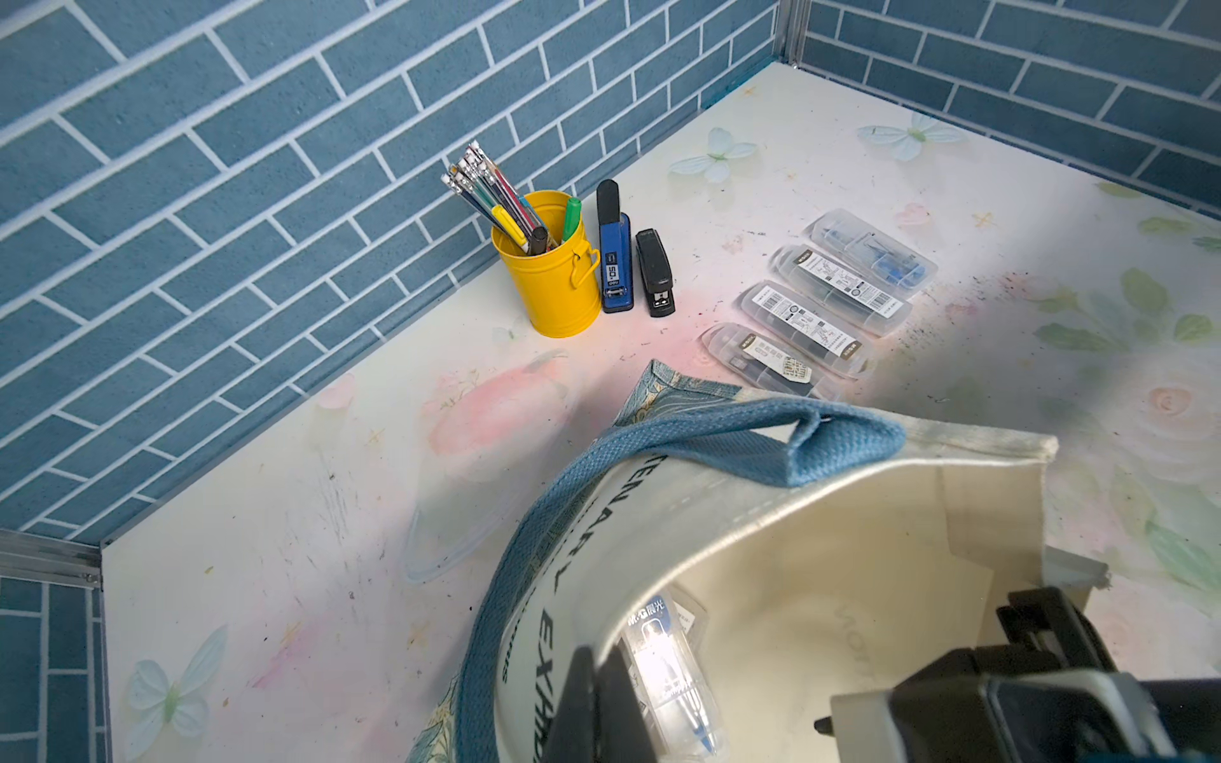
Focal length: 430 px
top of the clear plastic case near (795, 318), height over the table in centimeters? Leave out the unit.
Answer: 1.6
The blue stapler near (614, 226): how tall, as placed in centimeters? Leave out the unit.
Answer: 6.3
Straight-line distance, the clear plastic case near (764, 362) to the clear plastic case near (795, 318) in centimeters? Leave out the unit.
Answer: 6.5
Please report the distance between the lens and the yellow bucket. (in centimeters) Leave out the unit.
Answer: 44.5
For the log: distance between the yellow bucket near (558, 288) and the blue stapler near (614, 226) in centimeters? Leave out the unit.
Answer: 11.8
